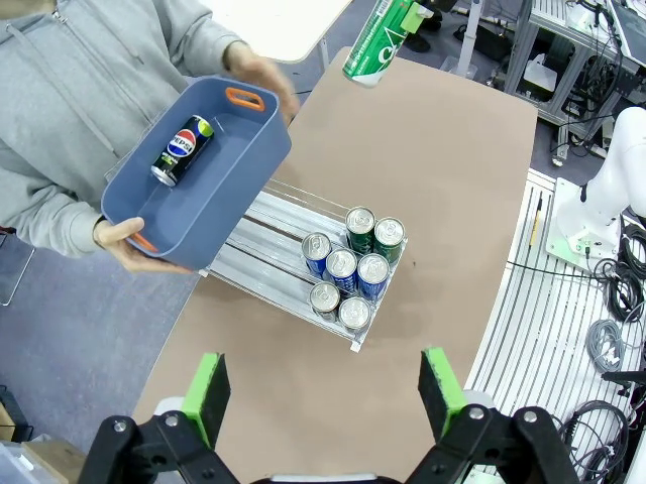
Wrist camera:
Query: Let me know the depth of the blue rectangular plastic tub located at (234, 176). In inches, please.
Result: I'd say 20 in.
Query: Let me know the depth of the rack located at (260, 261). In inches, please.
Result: I'd say 30 in.
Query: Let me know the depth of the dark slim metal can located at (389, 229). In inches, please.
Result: I'd say 24 in.
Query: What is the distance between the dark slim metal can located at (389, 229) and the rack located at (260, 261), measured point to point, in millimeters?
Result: I get 293 mm.
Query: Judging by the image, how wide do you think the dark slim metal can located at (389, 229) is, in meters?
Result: Roughly 0.05 m.
